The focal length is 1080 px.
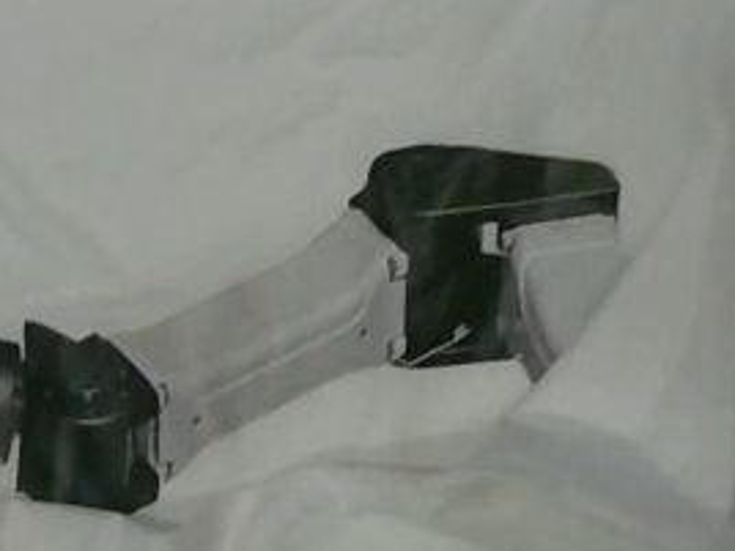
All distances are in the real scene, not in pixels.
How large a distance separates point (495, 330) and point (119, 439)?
0.121m

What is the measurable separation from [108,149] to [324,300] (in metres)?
0.087

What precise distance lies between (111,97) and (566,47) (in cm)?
14.2

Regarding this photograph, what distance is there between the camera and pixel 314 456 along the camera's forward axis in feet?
1.002

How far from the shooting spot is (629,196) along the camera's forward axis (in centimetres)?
27.1

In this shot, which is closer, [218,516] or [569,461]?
[569,461]

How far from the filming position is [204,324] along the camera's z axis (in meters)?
0.318

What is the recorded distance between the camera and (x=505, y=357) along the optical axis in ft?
0.928

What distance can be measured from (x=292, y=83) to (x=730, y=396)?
0.147 meters

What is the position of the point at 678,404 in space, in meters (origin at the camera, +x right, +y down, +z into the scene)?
(0.076, 0.031, 0.265)

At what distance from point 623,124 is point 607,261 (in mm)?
36

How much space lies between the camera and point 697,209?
26.5 cm

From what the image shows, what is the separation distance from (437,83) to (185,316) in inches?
3.94

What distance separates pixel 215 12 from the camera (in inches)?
12.59

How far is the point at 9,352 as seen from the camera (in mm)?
346

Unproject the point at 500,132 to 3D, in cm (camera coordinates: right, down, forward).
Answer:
(3.6, -3.8, 28.6)

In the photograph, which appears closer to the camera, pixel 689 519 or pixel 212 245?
pixel 689 519

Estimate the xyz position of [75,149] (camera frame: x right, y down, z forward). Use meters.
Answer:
(-0.090, -0.040, 0.338)

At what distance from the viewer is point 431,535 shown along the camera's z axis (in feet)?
0.956

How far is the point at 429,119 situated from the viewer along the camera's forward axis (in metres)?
0.294

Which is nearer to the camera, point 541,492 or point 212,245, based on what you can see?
point 541,492
